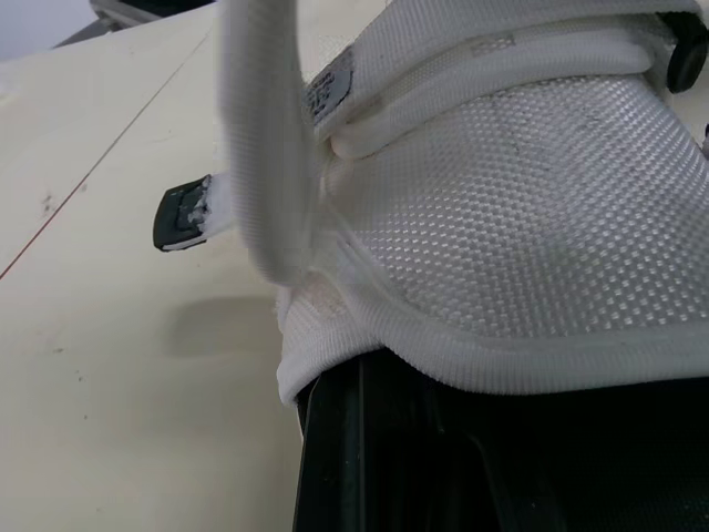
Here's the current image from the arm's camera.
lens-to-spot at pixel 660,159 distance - 67 mm
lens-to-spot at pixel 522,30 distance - 72 mm
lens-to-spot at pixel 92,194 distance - 225 mm
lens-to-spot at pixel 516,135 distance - 70 mm
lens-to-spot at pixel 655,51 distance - 75 mm
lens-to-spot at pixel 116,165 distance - 241 mm
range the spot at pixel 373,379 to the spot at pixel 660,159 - 56 mm
